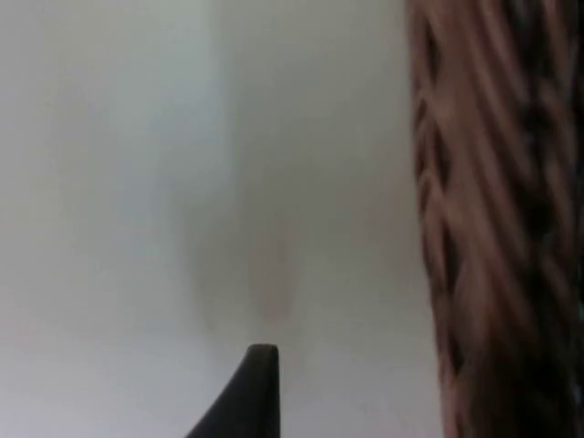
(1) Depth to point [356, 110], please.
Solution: Around 154 millimeters
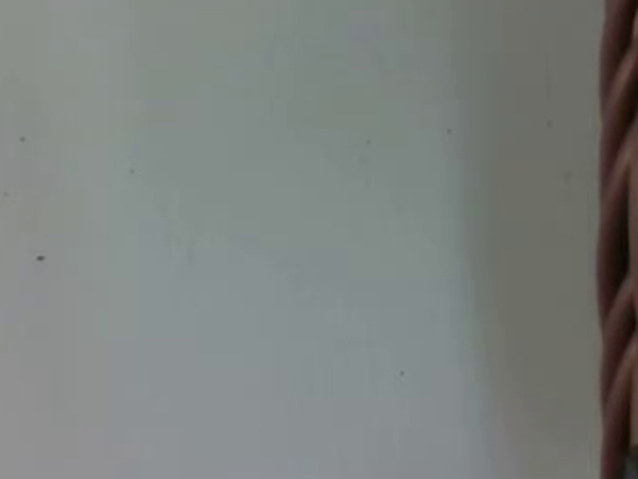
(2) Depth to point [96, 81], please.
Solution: Around 251 millimeters
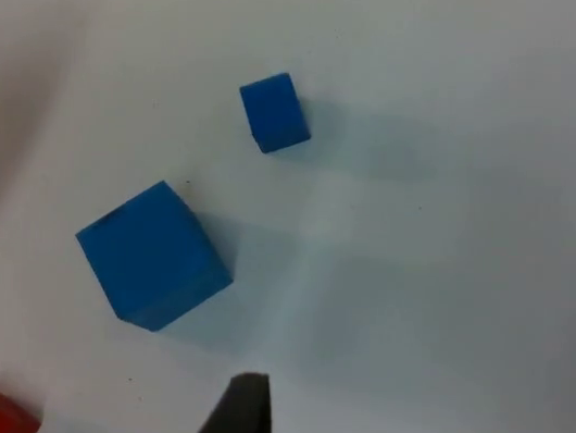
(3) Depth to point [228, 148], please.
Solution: Around 383 millimeters
